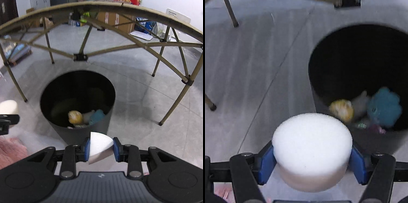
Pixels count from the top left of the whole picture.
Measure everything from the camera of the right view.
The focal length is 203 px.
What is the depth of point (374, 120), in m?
0.459
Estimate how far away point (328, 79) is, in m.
0.416
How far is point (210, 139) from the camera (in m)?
0.549
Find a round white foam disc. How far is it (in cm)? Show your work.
Position in the image: (311, 150)
Opposite edges: (275, 158), (352, 147)
Span in pixels = sqrt((352 - 275)**2 + (158 - 147)**2) = 78 px
True span ~ 5.1 cm
Depth = focal length * true span / span in pixels = 203 * 5.1 / 78 = 13.3 cm
